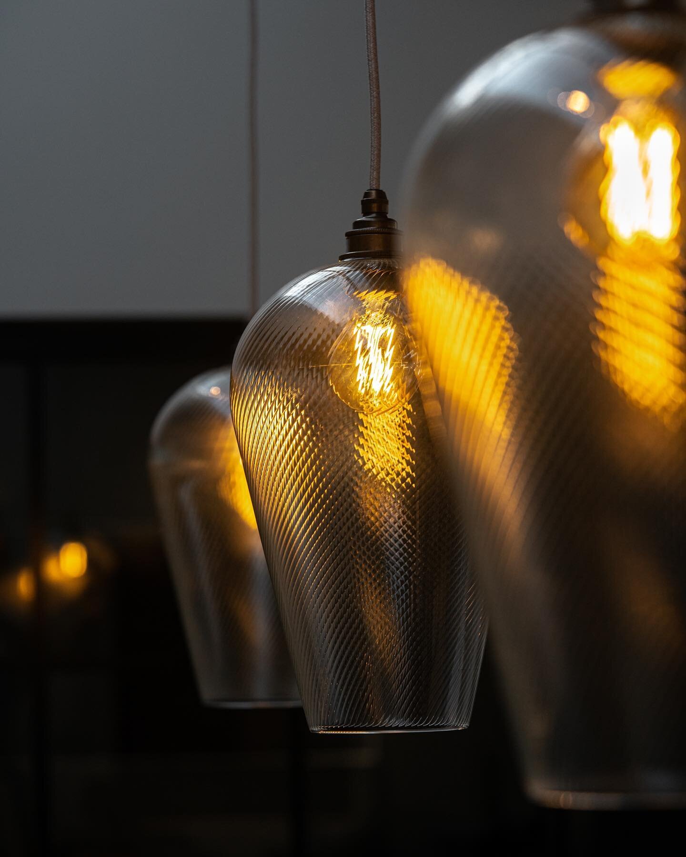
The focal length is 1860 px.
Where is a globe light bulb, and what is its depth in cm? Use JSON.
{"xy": [375, 356], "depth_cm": 141.3}
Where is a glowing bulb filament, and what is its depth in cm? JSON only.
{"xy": [640, 182], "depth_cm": 97.3}
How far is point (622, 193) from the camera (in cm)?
97.8
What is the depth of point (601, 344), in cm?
98.1
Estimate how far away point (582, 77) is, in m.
0.994
